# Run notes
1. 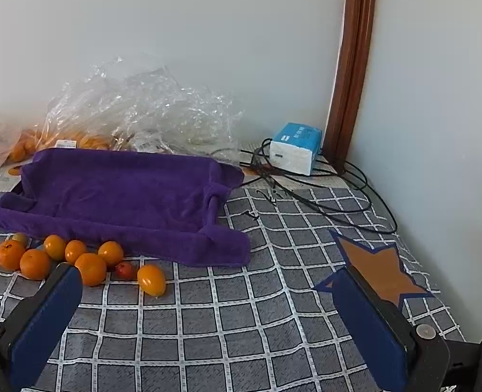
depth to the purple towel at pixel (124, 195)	45.2 cm
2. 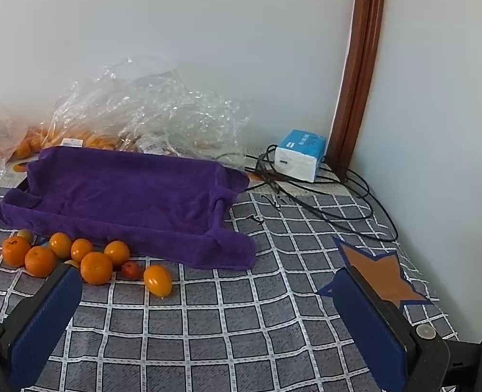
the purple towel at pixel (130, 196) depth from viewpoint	45.5 cm
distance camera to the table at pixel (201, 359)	26.0 cm
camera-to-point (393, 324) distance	7.4 cm
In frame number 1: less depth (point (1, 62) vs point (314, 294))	point (314, 294)
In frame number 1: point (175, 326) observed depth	28.9 cm
